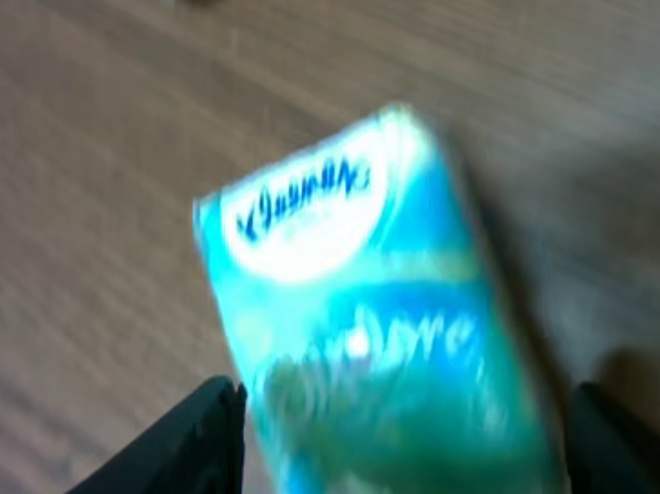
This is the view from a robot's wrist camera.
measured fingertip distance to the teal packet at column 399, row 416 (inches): 0.3
